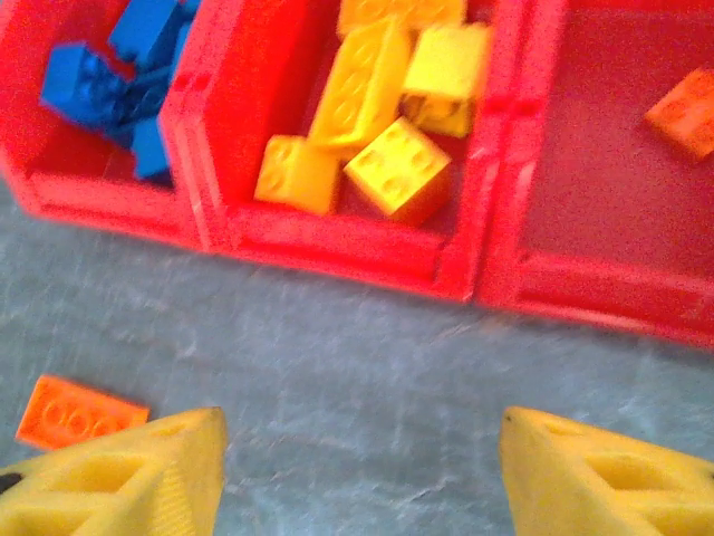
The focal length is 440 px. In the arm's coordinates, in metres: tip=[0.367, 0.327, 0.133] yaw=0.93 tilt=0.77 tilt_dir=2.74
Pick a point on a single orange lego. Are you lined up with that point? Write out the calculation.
Single orange lego: at (683, 112)
Going straight down, the gripper lands at: (420, 410)
Error right in the picture ≈ 0.126 m
Error up in the picture ≈ 0.129 m
Picture right, in the arm's axes = (cos(yaw), sin(yaw)) = (cos(0.93), sin(0.93)) = (0.598, 0.802)
Picture up, in the arm's axes = (-sin(yaw), cos(yaw)) = (-0.802, 0.598)
Move = error right * picture right + error up * picture up = 0.126 * (0.598, 0.802) + 0.129 * (-0.802, 0.598) = (-0.028, 0.178) m
Goal = tip + move = (0.367, 0.327) + (-0.028, 0.178) = (0.339, 0.505) m
Distance to move = sqrt((-0.028)^2 + 0.178^2) = 0.180 m
Lined up (within 0.02 m)? 0.180 >= 0.02, so no
